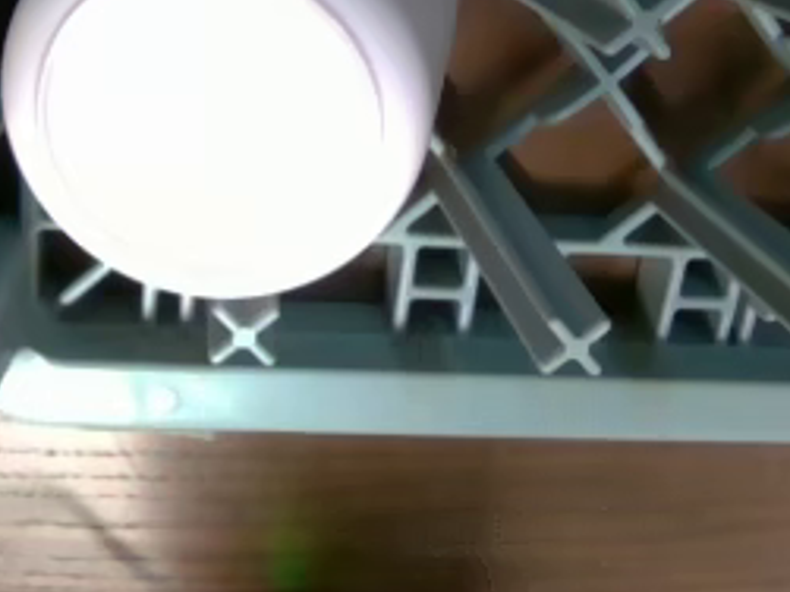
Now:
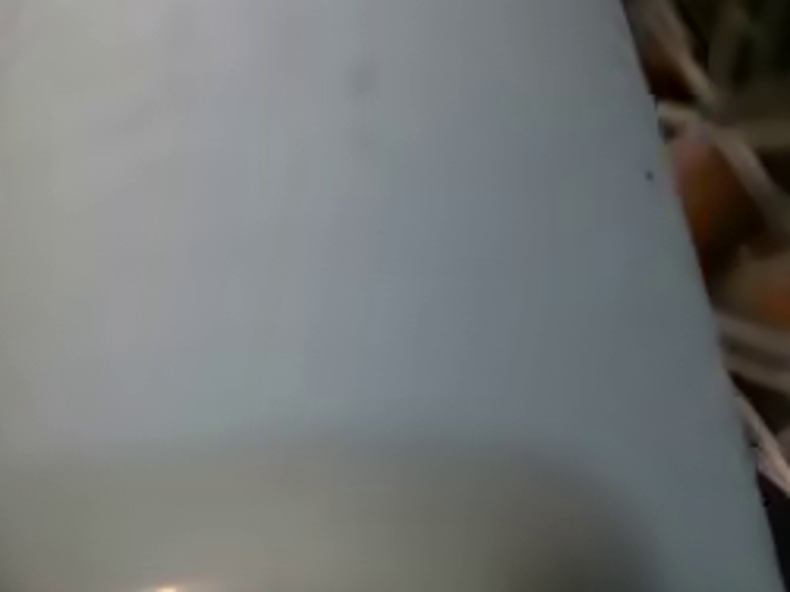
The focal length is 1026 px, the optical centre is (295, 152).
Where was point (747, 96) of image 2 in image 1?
out of view
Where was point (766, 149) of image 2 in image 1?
out of view
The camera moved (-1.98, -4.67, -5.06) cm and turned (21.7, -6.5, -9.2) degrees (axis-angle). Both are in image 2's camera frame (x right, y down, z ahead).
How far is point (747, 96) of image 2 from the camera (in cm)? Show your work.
Match in image 1: out of view, so can't triangulate
Depth by eye ≈ 26.4 cm
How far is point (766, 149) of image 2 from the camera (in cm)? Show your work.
Match in image 1: out of view, so can't triangulate
Depth by eye ≈ 26.3 cm
